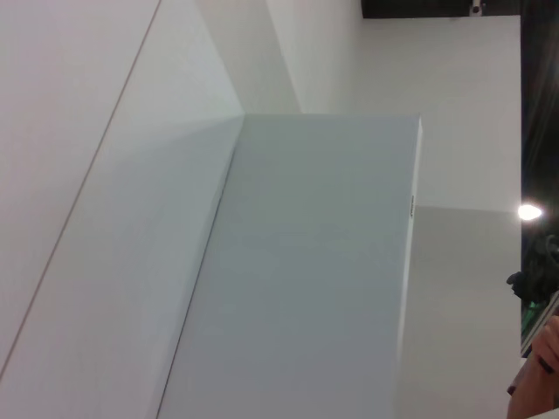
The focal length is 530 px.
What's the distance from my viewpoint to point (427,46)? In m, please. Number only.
2.50
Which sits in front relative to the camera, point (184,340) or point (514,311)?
point (184,340)
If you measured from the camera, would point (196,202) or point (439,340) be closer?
point (196,202)
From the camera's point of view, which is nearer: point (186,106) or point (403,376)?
point (186,106)
